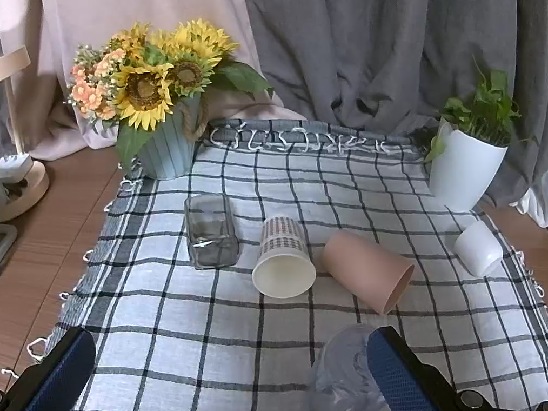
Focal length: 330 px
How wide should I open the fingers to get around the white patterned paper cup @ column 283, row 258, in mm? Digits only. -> 63
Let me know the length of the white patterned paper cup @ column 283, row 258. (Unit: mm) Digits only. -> 101
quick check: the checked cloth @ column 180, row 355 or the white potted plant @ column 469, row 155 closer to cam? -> checked cloth
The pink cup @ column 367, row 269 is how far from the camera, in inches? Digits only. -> 14.2
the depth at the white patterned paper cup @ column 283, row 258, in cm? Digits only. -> 37.2
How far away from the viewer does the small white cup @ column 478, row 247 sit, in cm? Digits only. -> 38.7
